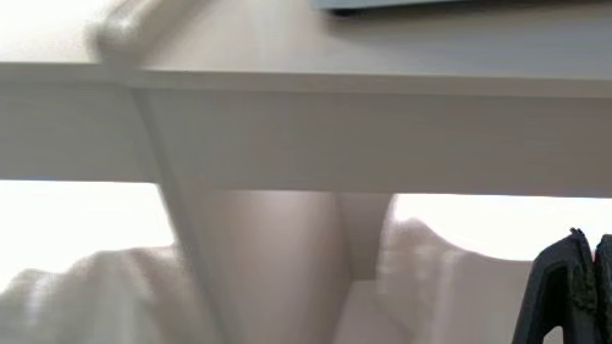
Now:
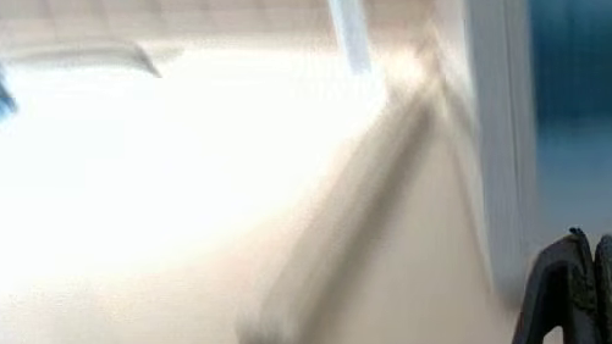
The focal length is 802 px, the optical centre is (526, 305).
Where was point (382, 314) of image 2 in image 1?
[220, 30]
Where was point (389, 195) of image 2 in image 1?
out of view
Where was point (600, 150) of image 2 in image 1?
out of view
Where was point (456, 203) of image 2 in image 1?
out of view
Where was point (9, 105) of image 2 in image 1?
out of view
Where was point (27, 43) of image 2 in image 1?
out of view
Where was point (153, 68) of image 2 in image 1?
out of view
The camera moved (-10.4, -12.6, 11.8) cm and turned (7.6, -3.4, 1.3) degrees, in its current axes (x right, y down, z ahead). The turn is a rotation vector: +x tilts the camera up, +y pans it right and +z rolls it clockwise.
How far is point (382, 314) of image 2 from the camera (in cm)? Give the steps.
In image 1: (220, 30)
Lens distortion: small
With the camera's turn undone = (220, 30) rotated by (-7.6, 3.4, -1.3) degrees = (278, 155)
Shift in y = 155 - 314 = -159 px
Pixels from centre = 155 - 305 = -150 px
Depth = (focal length * move down - pixels from centre * move ahead) / shift = (802 * (-12.6) - (-150) * 11.8) / (-159) = (-10105.2 - (-1770)) / (-159) = -8335.2 / (-159) = 52.4 cm
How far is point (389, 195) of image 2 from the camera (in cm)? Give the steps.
In image 1: out of view, so can't triangulate
Estimated depth ≈ 64.5 cm
